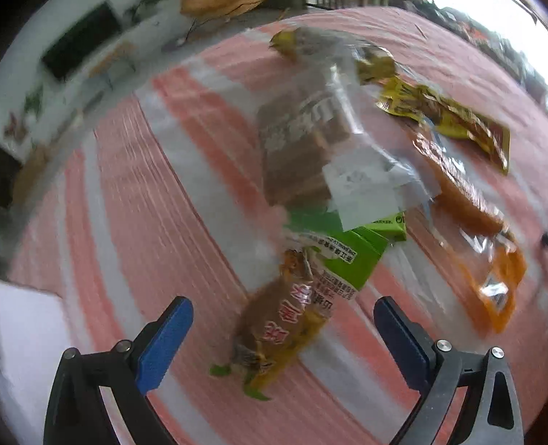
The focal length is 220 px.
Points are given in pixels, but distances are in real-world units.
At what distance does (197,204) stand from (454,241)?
0.198 m

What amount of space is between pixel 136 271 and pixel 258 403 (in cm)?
13.5

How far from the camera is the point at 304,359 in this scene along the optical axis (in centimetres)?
11.7

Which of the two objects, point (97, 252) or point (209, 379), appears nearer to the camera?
point (209, 379)

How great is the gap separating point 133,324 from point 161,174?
0.132 m

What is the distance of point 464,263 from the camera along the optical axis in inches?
4.68

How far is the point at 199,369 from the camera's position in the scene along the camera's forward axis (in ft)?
0.401

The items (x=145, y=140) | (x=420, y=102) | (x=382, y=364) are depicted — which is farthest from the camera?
(x=145, y=140)

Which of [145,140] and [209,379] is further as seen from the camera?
[145,140]

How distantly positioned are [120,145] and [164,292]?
195mm

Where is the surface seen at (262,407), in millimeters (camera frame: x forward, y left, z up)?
(108, 9, -121)

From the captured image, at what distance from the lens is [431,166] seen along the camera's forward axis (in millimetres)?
149

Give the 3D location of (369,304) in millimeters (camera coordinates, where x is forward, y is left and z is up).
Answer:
(123, -60, -51)

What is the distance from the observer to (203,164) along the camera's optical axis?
178 mm

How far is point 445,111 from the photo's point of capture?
160mm

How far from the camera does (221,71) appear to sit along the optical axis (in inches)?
9.10

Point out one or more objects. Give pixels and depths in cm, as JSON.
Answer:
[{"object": "green carton", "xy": [351, 254], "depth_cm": 11.4}, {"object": "small brown wrapped snack", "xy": [279, 330], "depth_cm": 10.9}]

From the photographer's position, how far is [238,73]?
0.223 meters
